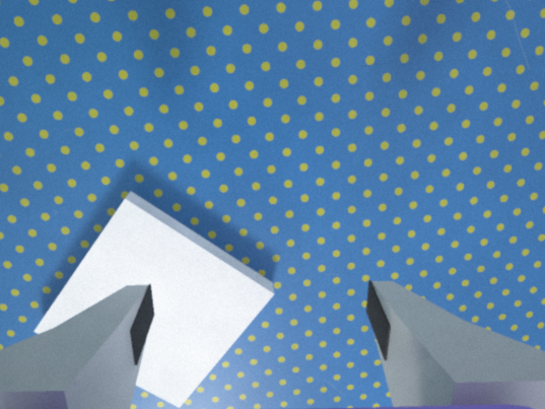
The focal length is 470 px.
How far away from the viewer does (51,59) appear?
15.2 cm

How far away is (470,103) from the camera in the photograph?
166 mm

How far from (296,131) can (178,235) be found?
56 millimetres

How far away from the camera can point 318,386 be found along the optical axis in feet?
0.66

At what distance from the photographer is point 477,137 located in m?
0.17

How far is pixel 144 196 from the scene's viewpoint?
169 mm

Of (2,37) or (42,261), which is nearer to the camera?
(2,37)

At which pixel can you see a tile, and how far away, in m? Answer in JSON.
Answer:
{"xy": [184, 294], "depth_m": 0.172}

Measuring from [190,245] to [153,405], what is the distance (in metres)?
0.08

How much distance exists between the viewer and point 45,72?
15.3 cm

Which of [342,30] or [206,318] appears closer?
[342,30]

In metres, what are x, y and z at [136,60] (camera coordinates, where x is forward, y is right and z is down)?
(0.154, -0.044, -0.047)

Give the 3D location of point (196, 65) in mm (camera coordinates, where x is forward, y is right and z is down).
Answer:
(156, -25, -46)

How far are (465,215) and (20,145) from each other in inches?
6.43

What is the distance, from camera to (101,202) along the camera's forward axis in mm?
168

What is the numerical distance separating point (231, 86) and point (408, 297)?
8.9 centimetres

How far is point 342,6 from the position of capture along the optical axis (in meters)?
0.15
